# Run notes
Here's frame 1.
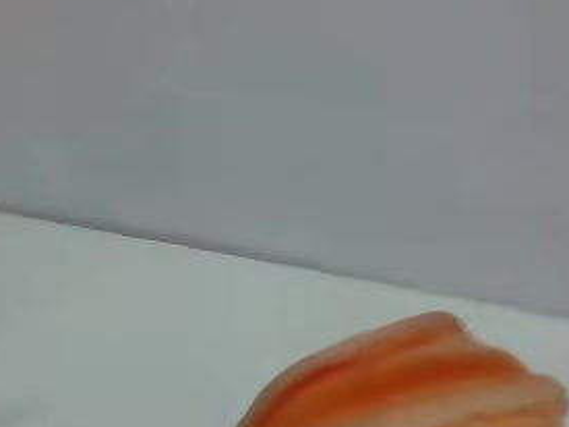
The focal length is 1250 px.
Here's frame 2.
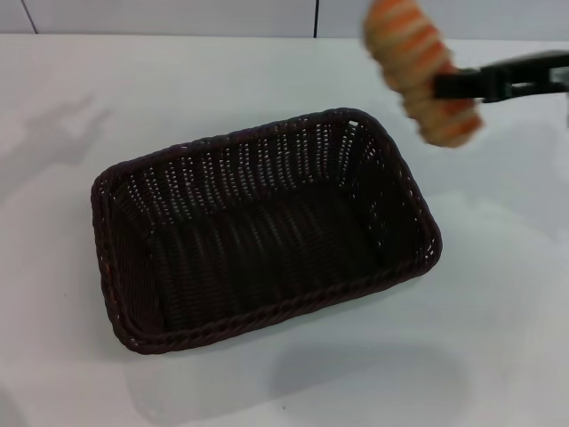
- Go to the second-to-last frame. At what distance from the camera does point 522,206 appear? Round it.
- 51 cm
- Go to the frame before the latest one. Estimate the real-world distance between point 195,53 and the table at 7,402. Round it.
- 20 cm
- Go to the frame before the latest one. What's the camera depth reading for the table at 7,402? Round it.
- 61 cm
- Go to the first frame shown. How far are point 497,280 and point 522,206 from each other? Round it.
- 5 cm
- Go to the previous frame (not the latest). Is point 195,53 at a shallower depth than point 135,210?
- yes
